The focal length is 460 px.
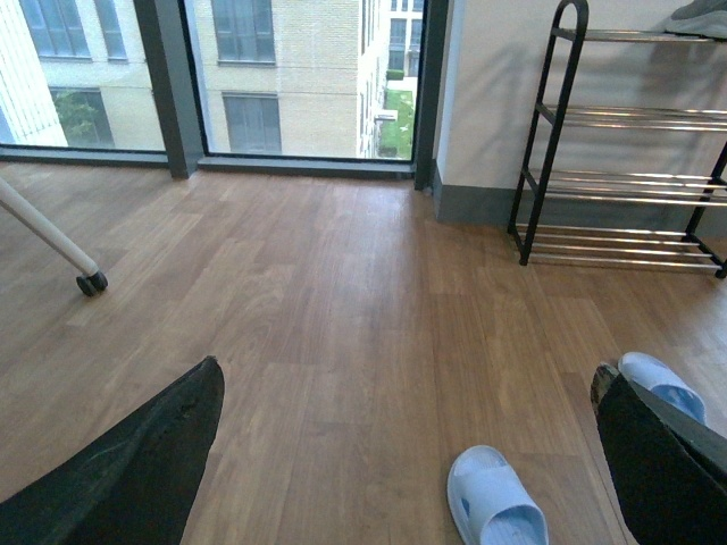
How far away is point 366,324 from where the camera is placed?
2.997ft

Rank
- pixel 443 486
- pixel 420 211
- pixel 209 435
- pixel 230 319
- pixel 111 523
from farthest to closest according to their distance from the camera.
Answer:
1. pixel 420 211
2. pixel 230 319
3. pixel 443 486
4. pixel 209 435
5. pixel 111 523

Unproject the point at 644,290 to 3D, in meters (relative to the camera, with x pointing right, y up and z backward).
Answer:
(0.645, -0.026, -1.029)

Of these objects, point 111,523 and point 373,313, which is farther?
point 373,313

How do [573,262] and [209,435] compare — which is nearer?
[209,435]

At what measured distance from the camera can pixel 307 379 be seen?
0.782 m

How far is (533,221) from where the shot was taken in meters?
1.083

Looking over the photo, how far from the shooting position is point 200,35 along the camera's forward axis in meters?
1.543

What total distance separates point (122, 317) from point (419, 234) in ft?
2.486

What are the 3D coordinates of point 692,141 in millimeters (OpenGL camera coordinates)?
(823, 343, -1122)

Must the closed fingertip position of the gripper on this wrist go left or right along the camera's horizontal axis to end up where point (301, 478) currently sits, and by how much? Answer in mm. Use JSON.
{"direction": "left", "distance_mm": 94}

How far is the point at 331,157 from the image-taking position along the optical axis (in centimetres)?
169.9

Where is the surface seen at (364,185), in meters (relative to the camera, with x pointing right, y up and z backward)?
(0.003, 0.321, -1.566)

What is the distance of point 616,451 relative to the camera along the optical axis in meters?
0.090

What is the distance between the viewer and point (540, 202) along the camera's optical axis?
1.055 m

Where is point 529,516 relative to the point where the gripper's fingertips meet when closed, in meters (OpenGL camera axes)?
(0.189, -0.261, -0.433)

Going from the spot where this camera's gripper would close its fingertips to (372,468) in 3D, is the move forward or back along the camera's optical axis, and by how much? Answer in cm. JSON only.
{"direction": "forward", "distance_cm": 53.7}

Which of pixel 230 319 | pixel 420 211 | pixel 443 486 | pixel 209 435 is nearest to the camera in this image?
pixel 209 435

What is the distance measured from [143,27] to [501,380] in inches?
58.69

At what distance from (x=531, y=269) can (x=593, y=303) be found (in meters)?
0.169

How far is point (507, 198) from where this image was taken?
124.6cm

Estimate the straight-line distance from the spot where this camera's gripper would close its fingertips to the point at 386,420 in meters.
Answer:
0.641

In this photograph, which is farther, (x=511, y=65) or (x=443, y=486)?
(x=511, y=65)

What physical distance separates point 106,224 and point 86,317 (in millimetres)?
470

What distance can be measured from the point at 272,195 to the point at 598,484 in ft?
3.963

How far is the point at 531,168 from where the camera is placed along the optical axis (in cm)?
118.5

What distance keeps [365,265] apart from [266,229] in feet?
1.114
